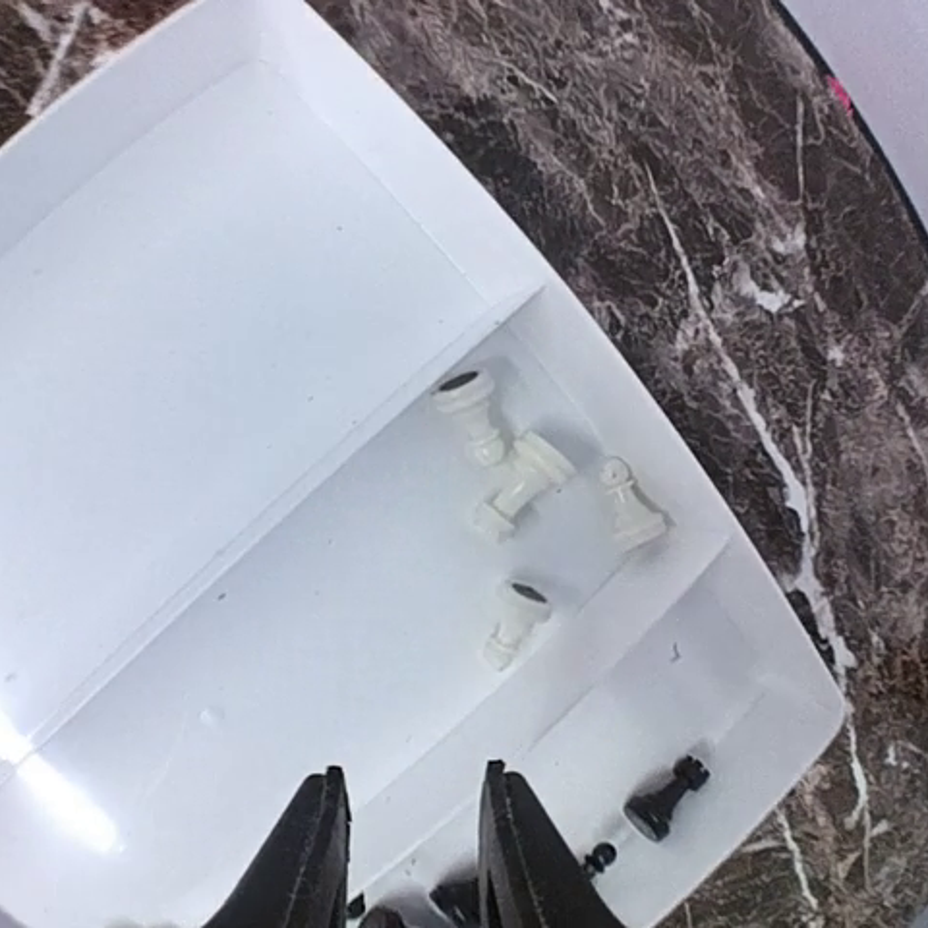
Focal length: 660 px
The left/right displacement of the white pawn near x=637, y=522 relative to the tool tip is 61 millimeters right.
In this image, the white tray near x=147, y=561 sits on the gripper's left.
Seen from the camera, the white tray lies at a depth of 157 millimeters.
The remaining forward travel before the fingers are even with the white pawn near x=637, y=522 is 89 millimeters.
